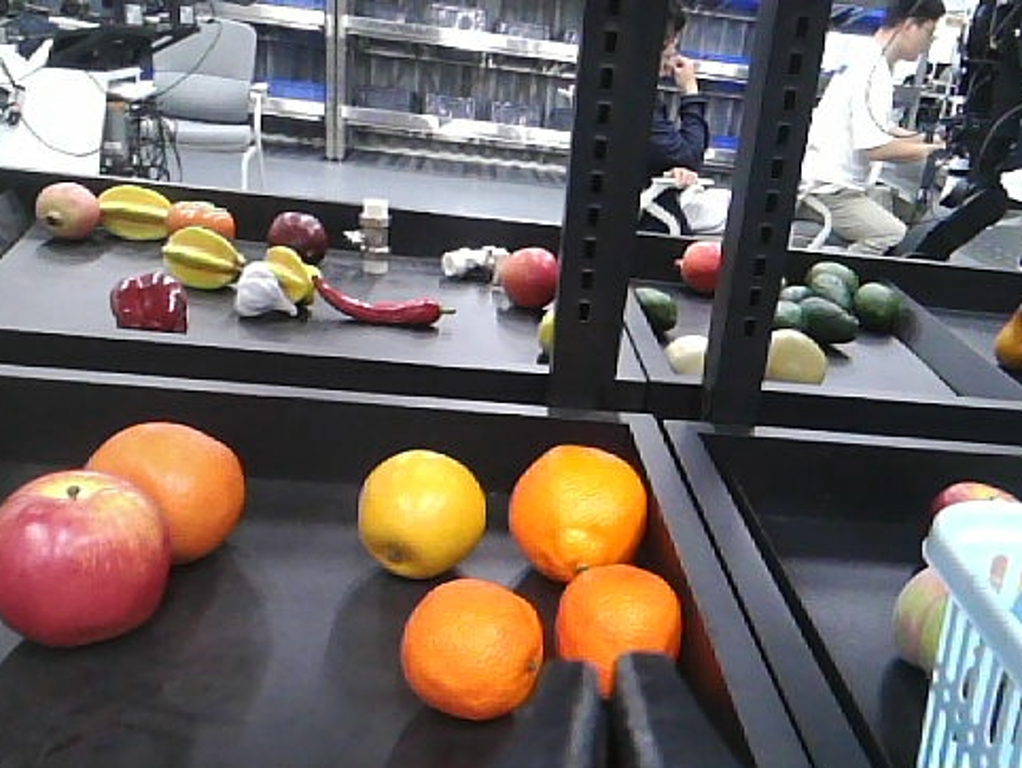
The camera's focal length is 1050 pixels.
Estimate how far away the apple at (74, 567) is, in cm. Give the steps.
Actual size ≈ 9.7 cm
Edges: (74, 469), (74, 646)
Apparent size = 646 − 469 = 177 px
Depth = focal length × actual size / apparent size = 1050 × 9.7 / 177 = 57.5 cm
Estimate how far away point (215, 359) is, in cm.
88.4
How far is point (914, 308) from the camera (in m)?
1.449
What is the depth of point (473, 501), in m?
0.687
